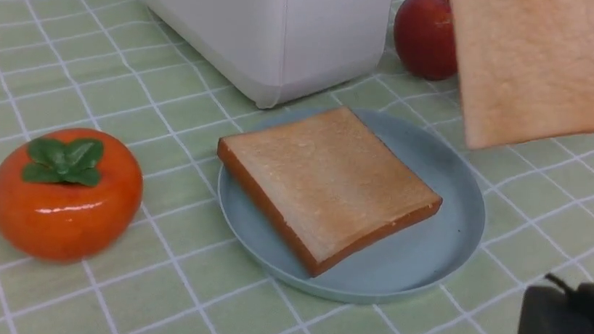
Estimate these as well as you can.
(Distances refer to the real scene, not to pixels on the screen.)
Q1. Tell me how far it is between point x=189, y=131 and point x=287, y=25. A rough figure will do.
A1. The Euclidean distance from point x=189, y=131 to point x=287, y=25 measures 11 cm.

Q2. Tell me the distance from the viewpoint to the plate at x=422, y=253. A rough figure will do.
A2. The distance between the lens and the plate at x=422, y=253 is 44 cm.

